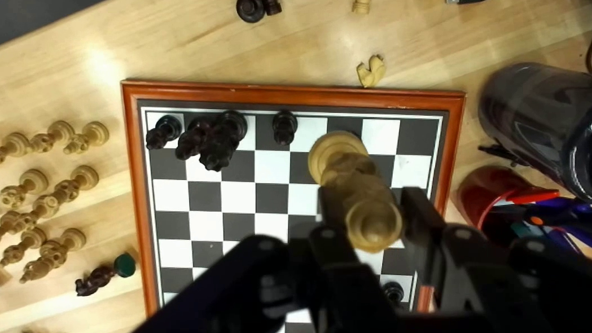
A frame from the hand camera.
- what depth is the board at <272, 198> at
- 483 millimeters
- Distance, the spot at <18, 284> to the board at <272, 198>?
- 373 millimeters
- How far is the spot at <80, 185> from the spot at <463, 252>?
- 472 millimeters
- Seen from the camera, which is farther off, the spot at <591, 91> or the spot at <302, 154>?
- the spot at <302, 154>
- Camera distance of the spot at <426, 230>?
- 139 millimeters
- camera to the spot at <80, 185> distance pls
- 483 millimeters
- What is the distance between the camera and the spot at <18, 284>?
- 556 millimeters
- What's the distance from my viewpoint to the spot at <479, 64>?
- 450 millimeters
